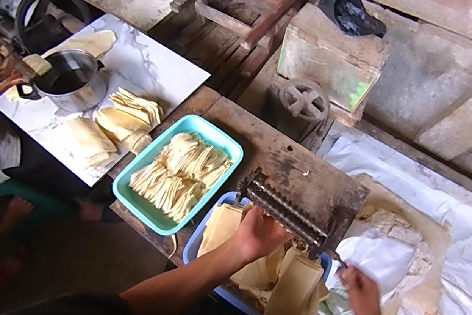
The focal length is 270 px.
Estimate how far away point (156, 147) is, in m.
0.71
